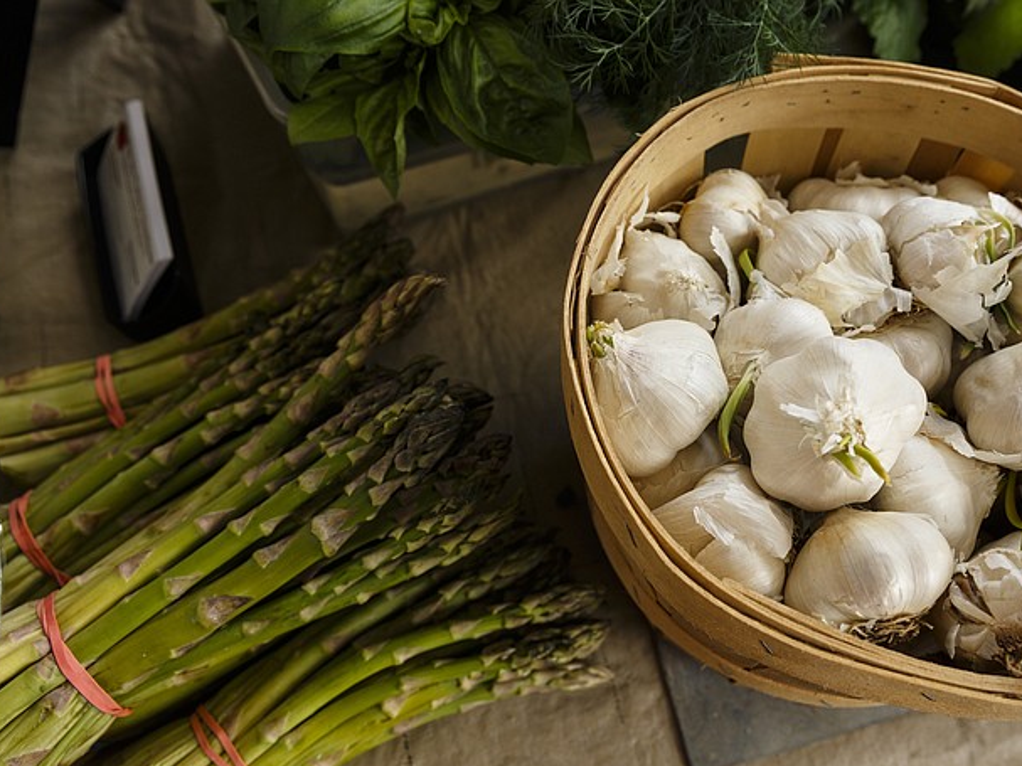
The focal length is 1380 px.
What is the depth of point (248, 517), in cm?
46.3
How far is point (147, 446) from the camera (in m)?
0.502
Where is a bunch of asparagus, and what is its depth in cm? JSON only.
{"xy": [340, 706], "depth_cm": 48.8}
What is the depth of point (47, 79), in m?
0.627
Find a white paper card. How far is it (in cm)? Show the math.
Location: (133, 212)
Opposite edges: (127, 103), (138, 315)
Apparent size = sqrt((138 - 127)^2 + (315 - 103)^2) = 212 px
Real size ≈ 8.6 cm
Depth = focal length * real size / apparent size = 1380 * 8.6 / 212 = 56.0 cm
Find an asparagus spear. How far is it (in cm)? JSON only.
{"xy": [214, 490], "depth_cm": 47.9}
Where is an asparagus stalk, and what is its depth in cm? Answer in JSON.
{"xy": [229, 542], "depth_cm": 46.2}
